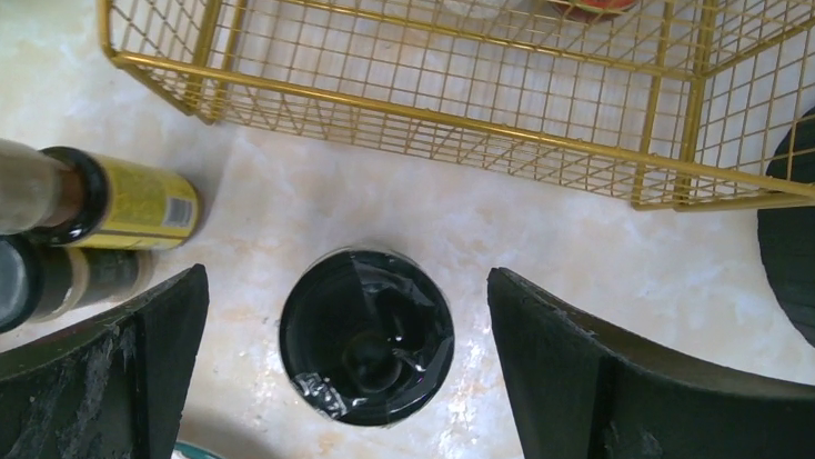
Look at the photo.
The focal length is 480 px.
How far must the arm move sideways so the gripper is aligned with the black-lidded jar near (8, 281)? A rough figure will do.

left 124 millimeters

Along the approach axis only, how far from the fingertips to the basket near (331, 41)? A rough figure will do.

179 millimeters

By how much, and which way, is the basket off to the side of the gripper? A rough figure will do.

left 12 millimeters

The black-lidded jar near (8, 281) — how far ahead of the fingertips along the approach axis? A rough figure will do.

12 millimeters

